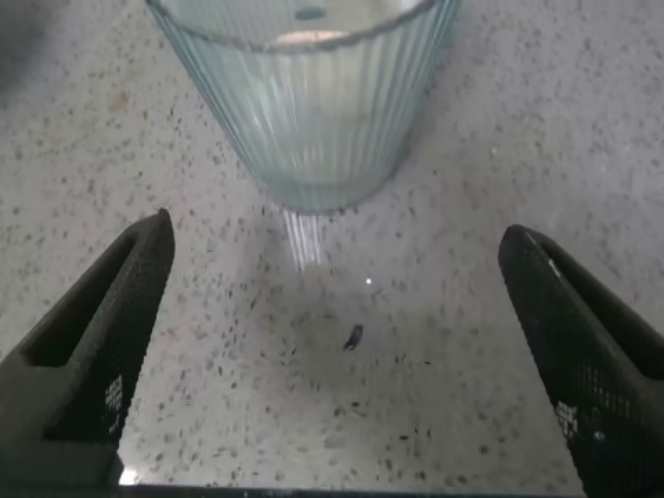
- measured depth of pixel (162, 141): 8.1 inches.
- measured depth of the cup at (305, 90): 4.0 inches.
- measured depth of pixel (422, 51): 4.3 inches.
